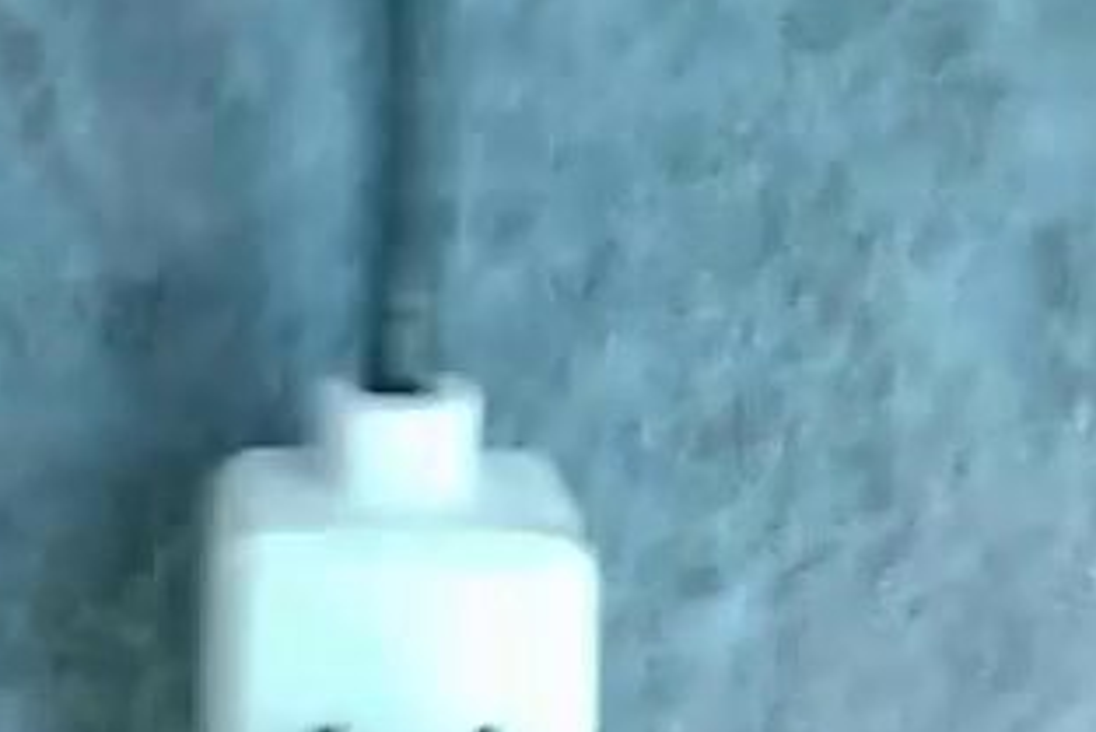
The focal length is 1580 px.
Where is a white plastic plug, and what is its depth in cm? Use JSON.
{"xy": [400, 614], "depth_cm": 11.6}
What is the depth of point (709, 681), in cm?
14.4
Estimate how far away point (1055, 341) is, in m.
0.134
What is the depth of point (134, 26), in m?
0.120
